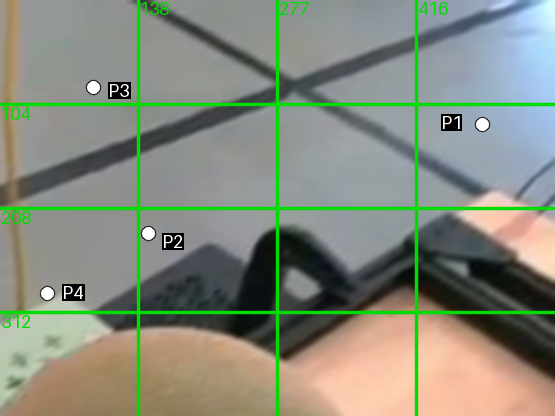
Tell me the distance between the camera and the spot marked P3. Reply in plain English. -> Depth: 2.66 m.
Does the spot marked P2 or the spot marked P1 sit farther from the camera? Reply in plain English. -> It would be the spot marked P1.
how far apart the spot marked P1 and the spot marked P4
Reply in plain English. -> Best guess: 1.62 m.
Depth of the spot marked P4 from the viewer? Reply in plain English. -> Roughly 1.88 m from the viewpoint.
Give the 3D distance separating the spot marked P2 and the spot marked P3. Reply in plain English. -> Looks like 0.69 m.
